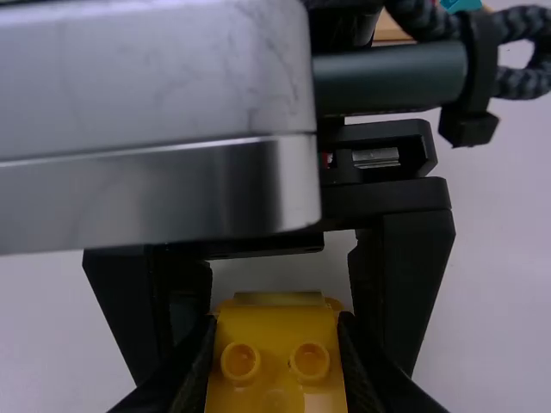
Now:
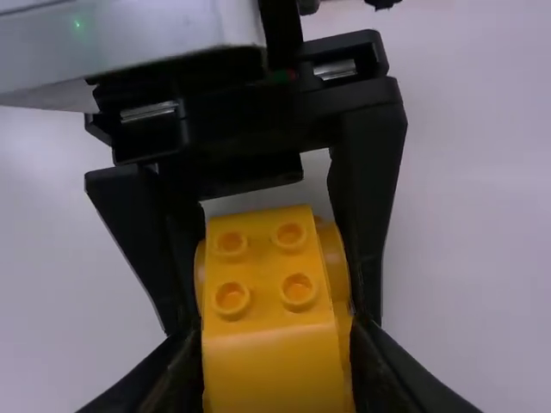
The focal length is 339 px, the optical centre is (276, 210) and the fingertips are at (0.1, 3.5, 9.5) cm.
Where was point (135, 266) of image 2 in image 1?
[120, 343]
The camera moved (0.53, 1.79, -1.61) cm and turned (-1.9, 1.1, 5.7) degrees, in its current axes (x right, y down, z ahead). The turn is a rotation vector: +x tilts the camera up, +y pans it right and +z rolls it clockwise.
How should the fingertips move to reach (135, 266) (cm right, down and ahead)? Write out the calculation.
Same point in image 1: (120, 343)
Lens distortion: small
Corrected for the turn = (120, 343) rotated by (1.9, -1.1, -5.7) degrees = (128, 346)
Parallax in y = 346 - 266 = 80 px
Pixels from centre = 346 - 210 = 136 px
Depth = (focal length × move down - pixels from centre × move ahead) / parallax = (339 × 1.79 - 136 × (-1.61)) / 80 = (606.81 - (-218.96)) / 80 = 825.77 / 80 = 10.3 cm
Right of the camera = (x - centre x) × depth / focal length = (135 - 276) × 10.3 / 339 = -4.3 cm
Down from the camera = (y - centre y) × depth / focal length = (266 - 210) × 10.3 / 339 = 1.7 cm
From the fingertips = (right, down, depth) - fingertips = (-4.3, 1.7, 10.3) - (0.1, 3.5, 9.5) = (-4.4, -1.8, 0.8) cm
Between the fingers? maybe
